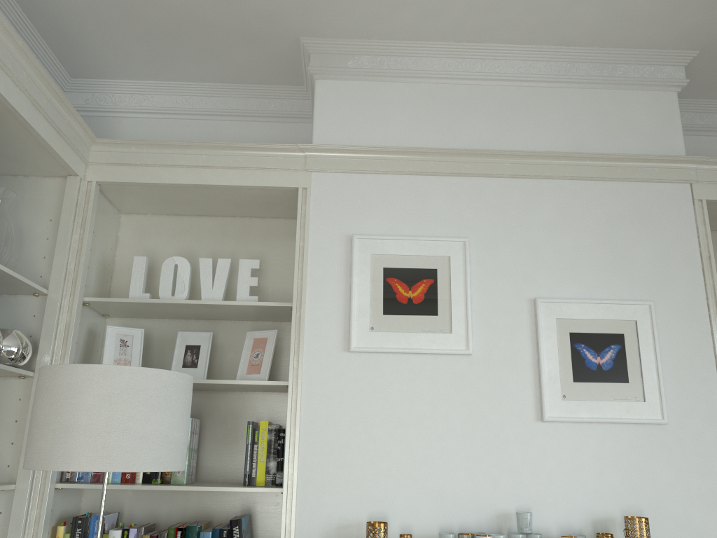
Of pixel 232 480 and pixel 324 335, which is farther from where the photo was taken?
pixel 232 480

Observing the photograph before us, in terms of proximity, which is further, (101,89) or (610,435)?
(101,89)

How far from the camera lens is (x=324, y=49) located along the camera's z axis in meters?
2.85

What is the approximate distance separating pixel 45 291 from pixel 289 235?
3.61 ft

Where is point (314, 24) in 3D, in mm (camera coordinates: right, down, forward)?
(-193, -1080, 2741)

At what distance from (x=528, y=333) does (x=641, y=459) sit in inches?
25.2

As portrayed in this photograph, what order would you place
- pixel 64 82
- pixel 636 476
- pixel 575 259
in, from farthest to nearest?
pixel 64 82 > pixel 575 259 > pixel 636 476

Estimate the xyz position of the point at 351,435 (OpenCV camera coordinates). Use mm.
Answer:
(-26, 646, 2413)

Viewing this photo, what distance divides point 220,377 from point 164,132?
131 cm

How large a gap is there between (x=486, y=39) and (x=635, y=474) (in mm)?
1945

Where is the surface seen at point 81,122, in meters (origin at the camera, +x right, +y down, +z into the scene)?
(-1.13, -0.60, 2.54)

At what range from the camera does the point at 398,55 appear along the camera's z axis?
2.87m

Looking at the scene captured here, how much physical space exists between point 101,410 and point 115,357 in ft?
3.46

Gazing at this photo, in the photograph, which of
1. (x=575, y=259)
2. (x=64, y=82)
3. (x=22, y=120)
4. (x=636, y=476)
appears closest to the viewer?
(x=22, y=120)

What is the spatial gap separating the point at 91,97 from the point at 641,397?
2.96 m

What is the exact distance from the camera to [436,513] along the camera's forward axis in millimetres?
2341

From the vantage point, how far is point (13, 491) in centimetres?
229

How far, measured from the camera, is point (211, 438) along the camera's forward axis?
109 inches

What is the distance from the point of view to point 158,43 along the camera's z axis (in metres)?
2.89

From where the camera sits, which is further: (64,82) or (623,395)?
(64,82)

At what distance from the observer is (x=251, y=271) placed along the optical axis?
272cm

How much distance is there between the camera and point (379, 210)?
268 cm

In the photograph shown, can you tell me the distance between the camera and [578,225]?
269 centimetres
